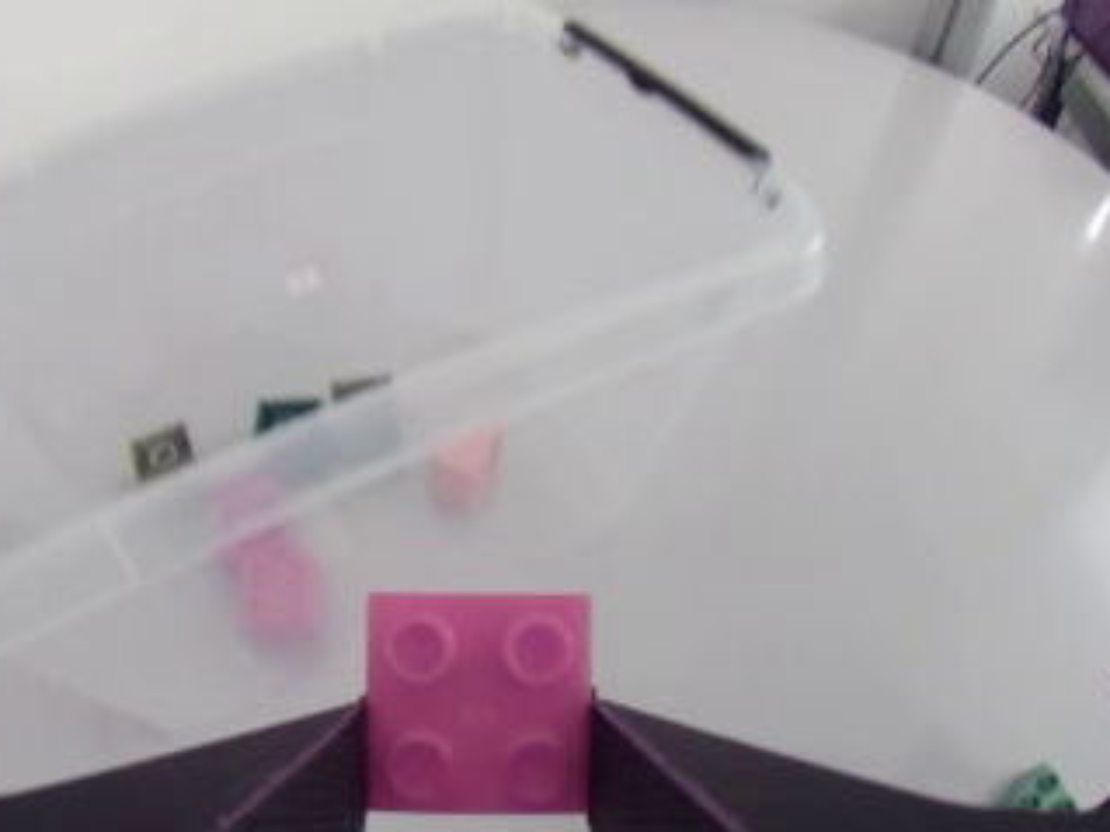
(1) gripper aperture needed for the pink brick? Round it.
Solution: 3 cm
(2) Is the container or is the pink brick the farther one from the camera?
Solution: The container
